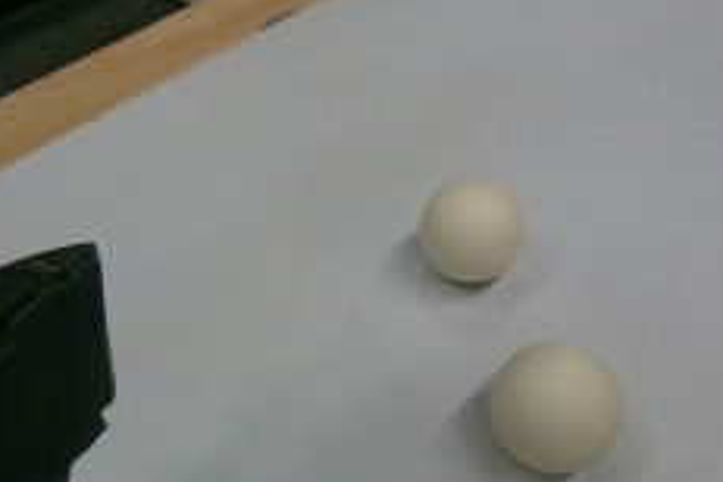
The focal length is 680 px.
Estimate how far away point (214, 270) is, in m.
0.282
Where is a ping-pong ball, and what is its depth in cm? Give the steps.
Location: (555, 395)
Opposite edges: (526, 348), (584, 465)
Size in the image = √((584 - 526)² + (465 - 348)²) = 131 px
Actual size ≈ 3.7 cm
Distance from the camera = focal length · actual size / size in the image = 680 · 3.7 / 131 = 19.2 cm
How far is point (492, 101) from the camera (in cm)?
35.2
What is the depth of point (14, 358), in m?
0.069
